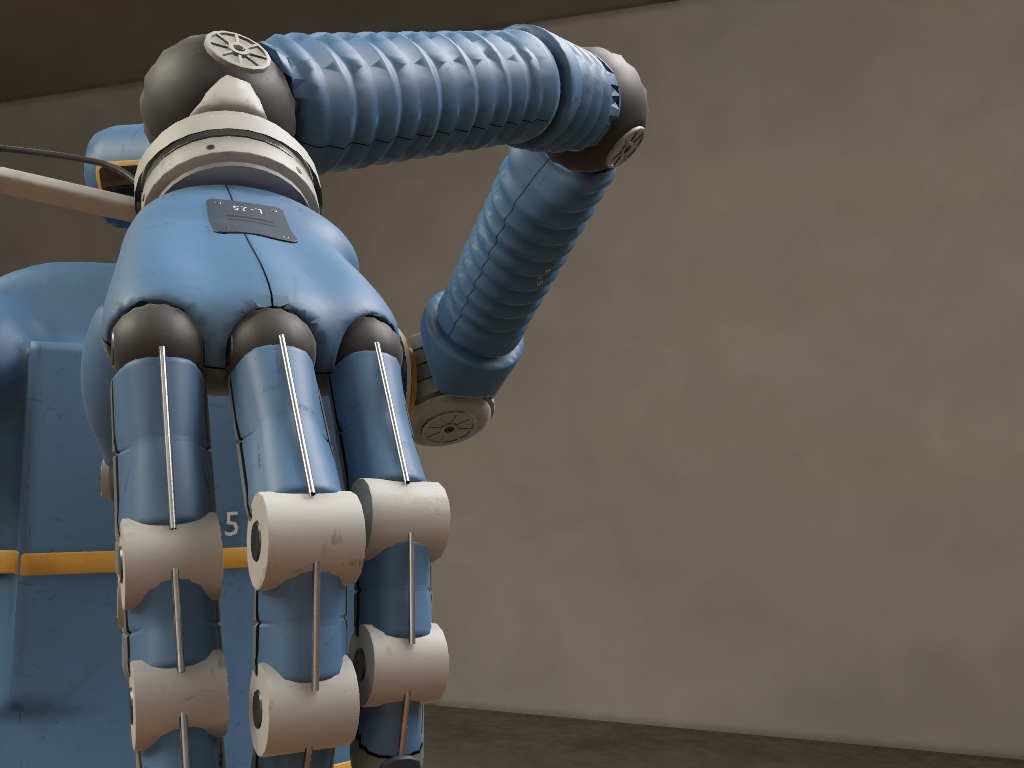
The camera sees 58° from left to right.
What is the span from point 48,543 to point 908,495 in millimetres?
3788

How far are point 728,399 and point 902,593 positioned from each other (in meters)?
1.106

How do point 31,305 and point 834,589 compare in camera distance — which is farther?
point 834,589

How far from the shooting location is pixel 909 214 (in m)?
4.083

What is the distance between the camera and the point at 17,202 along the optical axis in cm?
570.5

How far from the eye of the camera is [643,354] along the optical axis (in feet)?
14.408

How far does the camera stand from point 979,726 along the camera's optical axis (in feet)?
12.472

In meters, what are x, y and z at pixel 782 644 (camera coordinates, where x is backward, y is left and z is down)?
(-4.070, -1.194, 1.150)

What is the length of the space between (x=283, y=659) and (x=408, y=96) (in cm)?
40.5

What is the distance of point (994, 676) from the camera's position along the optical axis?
3803 mm

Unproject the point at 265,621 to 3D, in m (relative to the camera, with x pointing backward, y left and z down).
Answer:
(-0.261, 0.070, 0.067)

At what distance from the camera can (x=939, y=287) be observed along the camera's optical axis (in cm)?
401.5

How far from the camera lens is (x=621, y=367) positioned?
4419 mm

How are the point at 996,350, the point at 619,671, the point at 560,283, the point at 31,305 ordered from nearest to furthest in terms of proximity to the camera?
1. the point at 31,305
2. the point at 996,350
3. the point at 619,671
4. the point at 560,283

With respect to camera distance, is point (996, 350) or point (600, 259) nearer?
point (996, 350)

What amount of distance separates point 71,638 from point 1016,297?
13.212 ft

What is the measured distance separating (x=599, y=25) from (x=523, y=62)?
4.281 metres

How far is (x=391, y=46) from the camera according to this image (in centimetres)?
57.1

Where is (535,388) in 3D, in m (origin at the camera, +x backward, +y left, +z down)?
(-4.542, -0.116, 0.022)

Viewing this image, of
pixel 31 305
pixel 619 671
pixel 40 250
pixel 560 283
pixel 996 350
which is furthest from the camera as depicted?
pixel 40 250

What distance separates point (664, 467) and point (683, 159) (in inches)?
58.11

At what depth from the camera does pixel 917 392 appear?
13.126ft

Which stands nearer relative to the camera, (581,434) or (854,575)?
(854,575)
